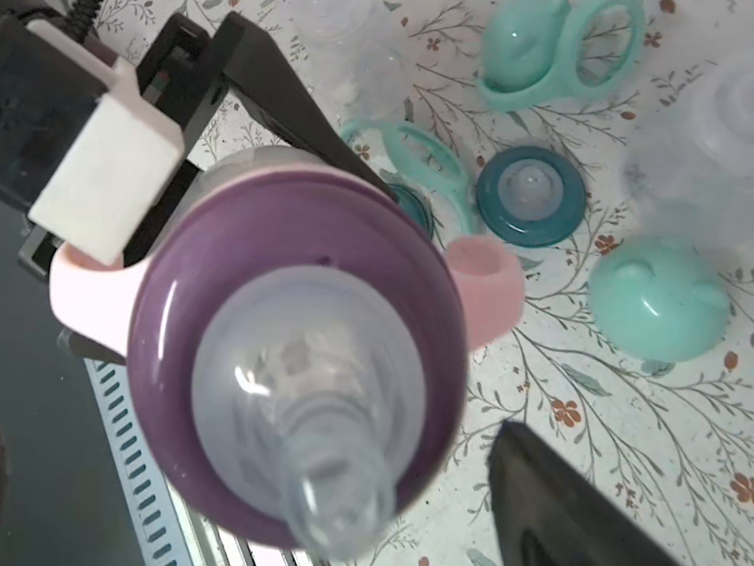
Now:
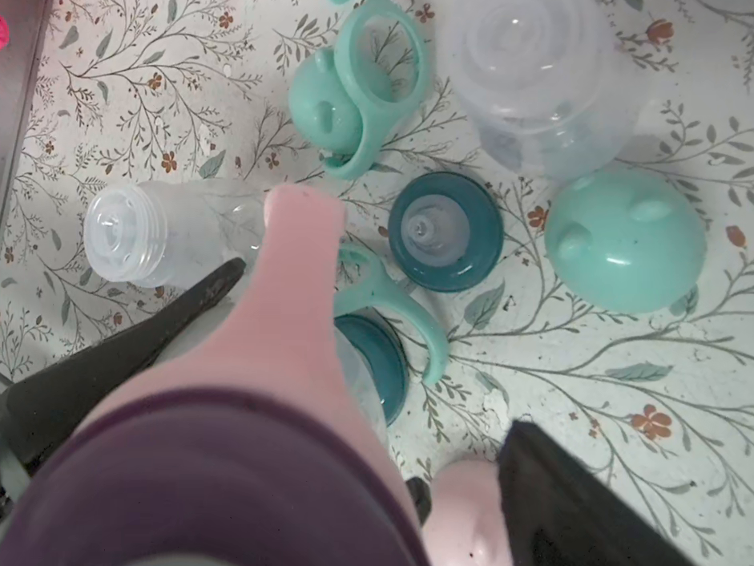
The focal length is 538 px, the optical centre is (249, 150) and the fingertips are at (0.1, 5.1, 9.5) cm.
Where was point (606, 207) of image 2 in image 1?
[679, 269]
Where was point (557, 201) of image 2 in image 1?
[632, 243]
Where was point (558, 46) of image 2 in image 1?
out of view
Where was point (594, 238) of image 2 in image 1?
[654, 279]
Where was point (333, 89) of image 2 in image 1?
[547, 33]
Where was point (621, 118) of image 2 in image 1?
[738, 229]
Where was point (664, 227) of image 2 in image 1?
[706, 312]
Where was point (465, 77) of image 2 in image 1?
[710, 104]
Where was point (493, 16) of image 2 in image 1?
out of view
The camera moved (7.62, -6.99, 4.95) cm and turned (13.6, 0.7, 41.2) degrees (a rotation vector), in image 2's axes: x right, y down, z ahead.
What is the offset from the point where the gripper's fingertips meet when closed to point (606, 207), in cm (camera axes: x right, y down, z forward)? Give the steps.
Match in image 1: (679, 269)
Lens distortion: small
Corrected for the turn = (679, 269) rotated by (-13.6, -0.7, -41.2) degrees = (688, 75)
Shift in y = 75 - 207 = -132 px
Pixels from centre = 75 - 150 = -75 px
Depth = (focal length * move down - pixels from centre * move ahead) / shift = (538 * (-6.99) - (-75) * 4.95) / (-132) = (-3760.62 - (-371.25)) / (-132) = -3389.37 / (-132) = 25.7 cm
Right of the camera = (x - centre x) * depth / focal length = (606 - 249) * 25.7 / 538 = 17.1 cm
Down from the camera = (y - centre y) * depth / focal length = (207 - 150) * 25.7 / 538 = 2.7 cm
From the fingertips = (right, down, depth) - fingertips = (17.1, 2.7, 25.7) - (0.1, 5.1, 9.5) = (17.0, -2.4, 16.2) cm
Is that point where the fingertips would close? no
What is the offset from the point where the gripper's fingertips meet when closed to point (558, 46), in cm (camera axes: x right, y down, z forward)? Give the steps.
Match in image 1: out of view, so can't triangulate
Depth by eye: about 18.9 cm
Right of the camera: about 10.9 cm
Down from the camera: about -3.4 cm
From the fingertips = (right, down, depth) - fingertips = (10.9, -3.4, 18.9) - (0.1, 5.1, 9.5) = (10.8, -8.5, 9.4) cm
Is that point where the fingertips would close? no
